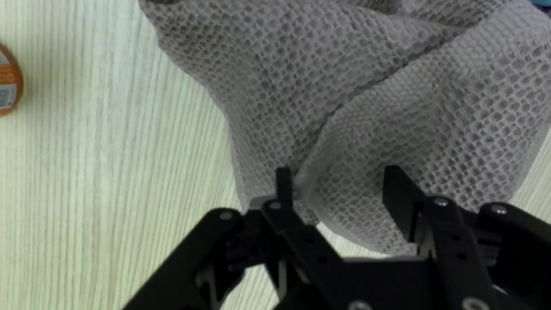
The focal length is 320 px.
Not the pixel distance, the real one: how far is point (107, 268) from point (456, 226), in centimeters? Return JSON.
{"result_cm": 26.7}
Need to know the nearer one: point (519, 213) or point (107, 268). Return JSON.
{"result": "point (519, 213)"}
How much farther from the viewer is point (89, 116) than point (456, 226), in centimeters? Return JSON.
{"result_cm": 13.2}
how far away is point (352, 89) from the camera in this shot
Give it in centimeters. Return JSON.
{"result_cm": 15.9}
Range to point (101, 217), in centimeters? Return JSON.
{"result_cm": 25.4}
